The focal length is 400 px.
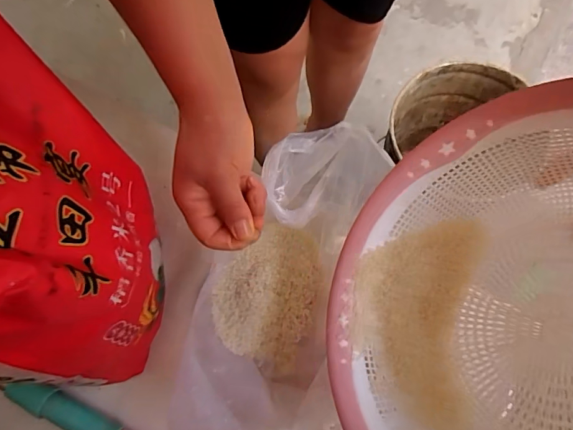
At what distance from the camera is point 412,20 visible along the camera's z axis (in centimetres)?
126.5

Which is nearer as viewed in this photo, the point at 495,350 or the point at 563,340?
the point at 563,340

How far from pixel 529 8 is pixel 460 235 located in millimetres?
1299

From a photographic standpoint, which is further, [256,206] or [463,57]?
[463,57]

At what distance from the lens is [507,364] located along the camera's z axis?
0.30 meters

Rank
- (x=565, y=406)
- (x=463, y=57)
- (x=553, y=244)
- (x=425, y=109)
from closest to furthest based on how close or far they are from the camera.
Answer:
(x=565, y=406), (x=553, y=244), (x=425, y=109), (x=463, y=57)

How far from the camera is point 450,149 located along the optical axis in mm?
297

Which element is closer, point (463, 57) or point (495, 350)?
point (495, 350)

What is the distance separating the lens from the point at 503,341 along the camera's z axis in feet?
1.01

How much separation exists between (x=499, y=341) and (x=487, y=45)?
3.833 feet

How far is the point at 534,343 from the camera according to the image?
29.0 cm

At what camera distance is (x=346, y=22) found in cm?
67.7

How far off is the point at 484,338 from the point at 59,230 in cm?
32.7

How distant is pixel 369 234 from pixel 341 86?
1.889 ft

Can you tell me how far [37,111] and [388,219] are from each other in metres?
0.26

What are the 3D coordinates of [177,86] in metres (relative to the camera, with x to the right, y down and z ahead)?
(-0.084, -0.098, 0.327)

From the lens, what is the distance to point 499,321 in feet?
1.03

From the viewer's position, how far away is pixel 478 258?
33.5cm

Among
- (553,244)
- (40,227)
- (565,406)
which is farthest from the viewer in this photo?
(553,244)

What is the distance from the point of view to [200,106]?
0.32 meters

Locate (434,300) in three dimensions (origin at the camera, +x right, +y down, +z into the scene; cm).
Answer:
(13.2, 7.6, 34.2)

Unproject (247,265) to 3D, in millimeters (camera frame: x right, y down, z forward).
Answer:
(-42, 57, 439)

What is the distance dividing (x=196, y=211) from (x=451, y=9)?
1.26m
